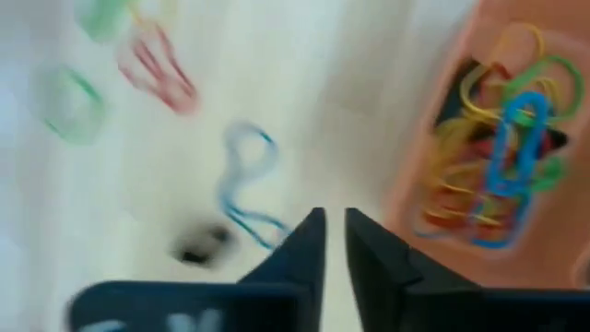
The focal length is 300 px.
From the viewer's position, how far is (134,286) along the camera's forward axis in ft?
0.12

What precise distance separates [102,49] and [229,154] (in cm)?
14.7

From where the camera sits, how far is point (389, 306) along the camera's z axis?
0.206ft

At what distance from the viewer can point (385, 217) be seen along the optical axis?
25.8 centimetres

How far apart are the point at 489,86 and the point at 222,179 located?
0.23 m

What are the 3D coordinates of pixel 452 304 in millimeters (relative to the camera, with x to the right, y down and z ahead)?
(21, 19, 41)

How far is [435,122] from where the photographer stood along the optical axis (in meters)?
0.23

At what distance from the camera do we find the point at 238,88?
255mm

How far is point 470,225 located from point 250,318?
0.25m

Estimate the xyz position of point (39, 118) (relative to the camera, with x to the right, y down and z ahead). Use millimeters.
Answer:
(-254, -50, 290)

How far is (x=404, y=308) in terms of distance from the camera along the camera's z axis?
0.06 metres

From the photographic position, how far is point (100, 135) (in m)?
0.28

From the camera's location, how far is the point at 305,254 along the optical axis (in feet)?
0.23

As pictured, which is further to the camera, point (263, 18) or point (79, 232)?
point (79, 232)

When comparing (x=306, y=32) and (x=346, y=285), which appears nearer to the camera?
(x=306, y=32)

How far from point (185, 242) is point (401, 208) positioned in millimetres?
207

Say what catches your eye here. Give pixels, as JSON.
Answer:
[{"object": "blue band", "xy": [245, 180]}, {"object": "black band", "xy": [199, 242]}]

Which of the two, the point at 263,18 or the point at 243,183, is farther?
the point at 243,183
